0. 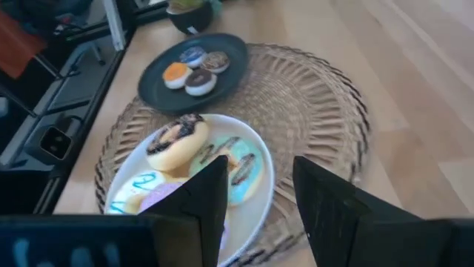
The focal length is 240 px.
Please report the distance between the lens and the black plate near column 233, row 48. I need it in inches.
16.3 inches

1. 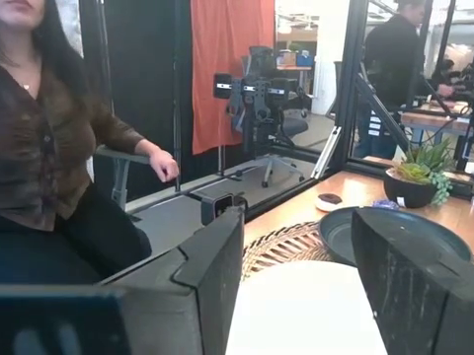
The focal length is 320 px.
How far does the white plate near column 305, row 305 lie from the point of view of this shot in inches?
13.2 inches

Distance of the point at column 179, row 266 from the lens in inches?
2.6 inches

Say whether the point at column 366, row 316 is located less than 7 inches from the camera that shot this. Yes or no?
no

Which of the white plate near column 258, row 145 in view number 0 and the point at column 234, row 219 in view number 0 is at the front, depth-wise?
the point at column 234, row 219 in view number 0

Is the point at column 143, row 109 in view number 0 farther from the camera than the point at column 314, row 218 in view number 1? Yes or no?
no

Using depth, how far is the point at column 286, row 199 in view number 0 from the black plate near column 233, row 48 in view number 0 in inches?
10.8 inches

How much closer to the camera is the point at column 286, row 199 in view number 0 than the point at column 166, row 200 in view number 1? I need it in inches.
99.1 inches

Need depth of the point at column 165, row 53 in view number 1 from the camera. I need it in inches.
93.3 inches

